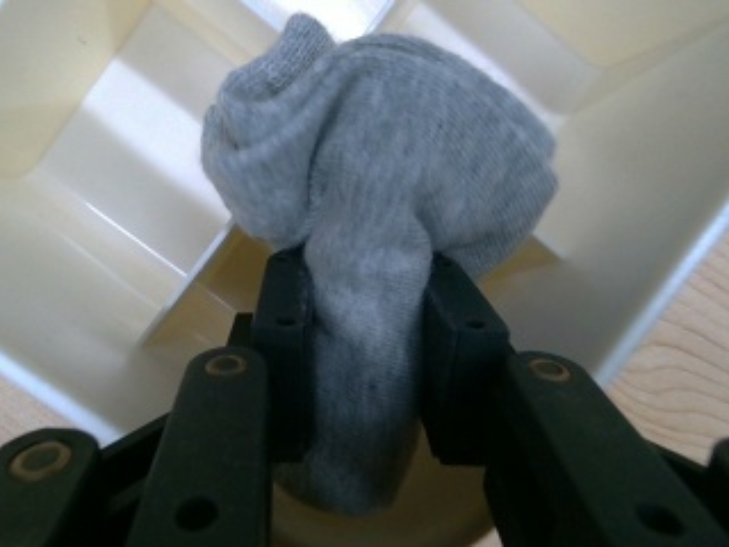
Q1. Please verify whether the lens is less than 5.9 centimetres from point column 550, row 301.
A1. no

Q2. what depth is point column 673, row 112 at
A2. ~10.5 centimetres

Q3. How far does the camera sit from point column 288, row 103?
A3. ~8.0 centimetres

Q4. distance from camera to point column 465, row 53?
A4. ~14.4 centimetres

Q5. How far from point column 465, row 53 is point column 538, row 377?
A5. ~10.7 centimetres

Q6. what's the real distance point column 288, row 103 to point column 550, row 301
A6. ~6.1 centimetres

Q7. Point column 600, row 235 or point column 538, row 377, farther from camera?
A7. point column 600, row 235

